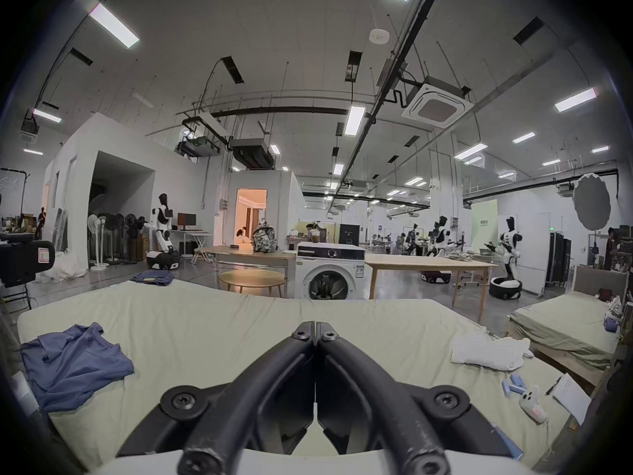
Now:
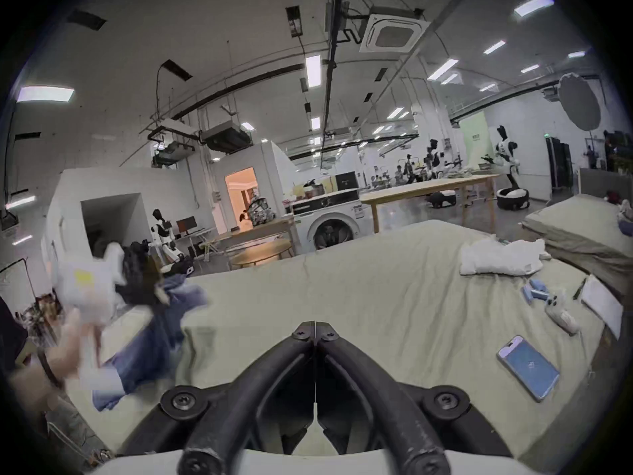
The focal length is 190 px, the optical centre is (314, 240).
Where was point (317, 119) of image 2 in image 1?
[341, 165]
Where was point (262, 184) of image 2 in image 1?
[270, 209]
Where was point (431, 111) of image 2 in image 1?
[448, 188]
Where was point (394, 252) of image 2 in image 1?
[390, 324]
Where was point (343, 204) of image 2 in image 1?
[347, 260]
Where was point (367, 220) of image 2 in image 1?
[364, 281]
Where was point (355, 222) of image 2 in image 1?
[353, 280]
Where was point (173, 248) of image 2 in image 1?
[166, 238]
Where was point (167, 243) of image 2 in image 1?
[162, 230]
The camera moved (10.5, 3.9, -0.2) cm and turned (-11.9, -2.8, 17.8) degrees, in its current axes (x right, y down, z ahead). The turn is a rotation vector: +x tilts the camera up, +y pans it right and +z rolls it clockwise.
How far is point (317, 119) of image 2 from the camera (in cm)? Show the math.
Match in image 1: (341, 165)
Lens distortion: too large to triangulate
Depth by eye: about 615.4 cm
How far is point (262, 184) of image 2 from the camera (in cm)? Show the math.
Match in image 1: (270, 209)
Lens distortion: small
With the camera's turn undone = (270, 209) rotated by (11.9, 2.8, -17.8) degrees = (264, 182)
Disparity in x = 264 - 262 = 2 px, too small to triangulate
Depth by eye: about 629.0 cm
